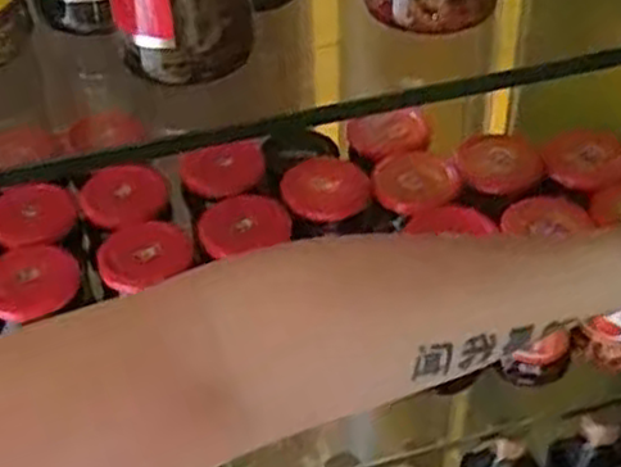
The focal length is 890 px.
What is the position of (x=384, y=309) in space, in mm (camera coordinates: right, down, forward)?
(32, 33, 396)

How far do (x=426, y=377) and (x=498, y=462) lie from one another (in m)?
0.398

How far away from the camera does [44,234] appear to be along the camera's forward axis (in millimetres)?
630

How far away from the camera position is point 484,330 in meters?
0.426

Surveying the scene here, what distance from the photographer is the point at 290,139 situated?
0.710m

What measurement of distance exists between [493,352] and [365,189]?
0.840ft

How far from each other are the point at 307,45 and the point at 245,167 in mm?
186

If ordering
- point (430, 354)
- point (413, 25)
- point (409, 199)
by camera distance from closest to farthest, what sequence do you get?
point (430, 354)
point (413, 25)
point (409, 199)

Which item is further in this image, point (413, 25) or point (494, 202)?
point (494, 202)

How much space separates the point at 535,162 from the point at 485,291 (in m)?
0.295

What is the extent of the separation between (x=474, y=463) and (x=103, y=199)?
407mm

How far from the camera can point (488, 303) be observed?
0.427 meters

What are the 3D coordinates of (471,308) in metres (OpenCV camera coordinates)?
(0.074, 0.034, 0.422)

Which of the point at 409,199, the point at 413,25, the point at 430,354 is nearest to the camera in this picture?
the point at 430,354

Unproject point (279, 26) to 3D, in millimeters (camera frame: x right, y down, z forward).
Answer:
(-29, -189, 801)

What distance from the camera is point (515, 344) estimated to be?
1.451ft

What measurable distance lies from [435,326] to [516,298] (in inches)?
1.89

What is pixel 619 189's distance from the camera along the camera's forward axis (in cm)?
66.4

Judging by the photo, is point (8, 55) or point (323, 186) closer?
point (8, 55)

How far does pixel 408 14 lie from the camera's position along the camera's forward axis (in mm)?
474

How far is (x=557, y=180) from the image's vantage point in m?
0.679

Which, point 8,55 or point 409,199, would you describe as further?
point 409,199

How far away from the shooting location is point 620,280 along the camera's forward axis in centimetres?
45.8
